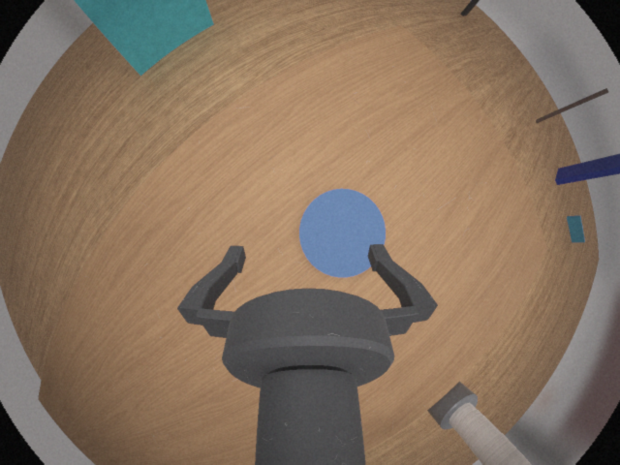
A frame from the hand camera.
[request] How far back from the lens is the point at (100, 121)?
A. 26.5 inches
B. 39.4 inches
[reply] B. 39.4 inches
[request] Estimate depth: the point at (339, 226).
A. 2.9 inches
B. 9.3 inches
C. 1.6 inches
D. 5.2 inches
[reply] B. 9.3 inches
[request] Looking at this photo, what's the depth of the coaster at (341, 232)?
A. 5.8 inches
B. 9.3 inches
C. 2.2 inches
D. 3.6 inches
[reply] B. 9.3 inches
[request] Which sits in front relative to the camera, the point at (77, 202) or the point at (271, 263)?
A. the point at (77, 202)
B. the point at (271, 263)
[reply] B. the point at (271, 263)
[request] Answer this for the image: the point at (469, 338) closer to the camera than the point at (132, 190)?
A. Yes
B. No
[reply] A. Yes
